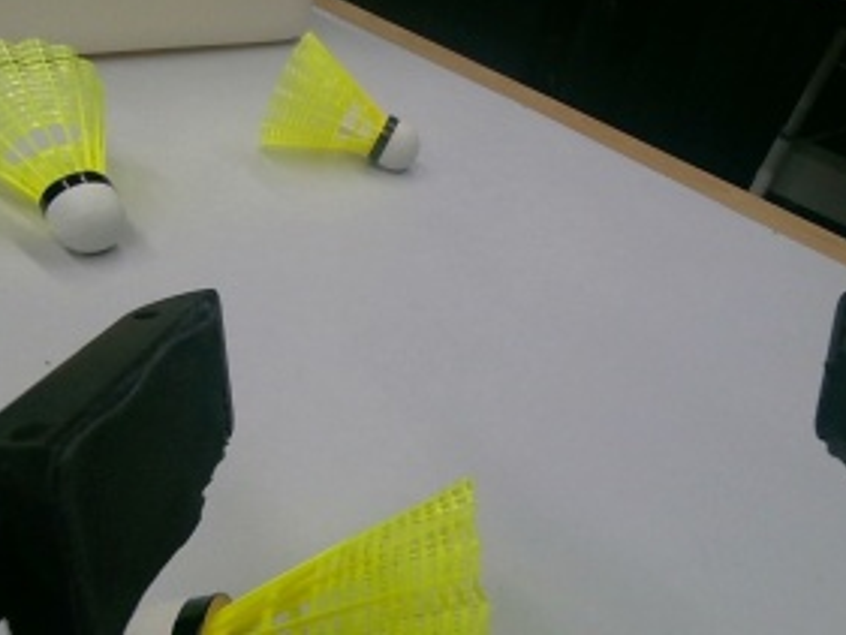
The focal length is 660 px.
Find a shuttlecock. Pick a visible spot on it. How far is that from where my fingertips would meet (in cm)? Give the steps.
Where the fingertips would meet: at (517, 324), depth ≈ 11.2 cm
Shuttlecock: at (13, 103), depth ≈ 24.6 cm
Forward = object depth - fingertip depth = 24.6 - 11.2 = 13.4 cm
Right of the fingertips ≈ -18.0 cm
Down from the fingertips ≈ -7.4 cm
Total distance = √(forward² + right² + down²) = √(13.4² + (-18.0)² + (-7.4)²) = 23.6 cm
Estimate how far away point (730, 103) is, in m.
1.582
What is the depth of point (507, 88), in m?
0.564
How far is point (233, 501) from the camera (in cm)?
18.3
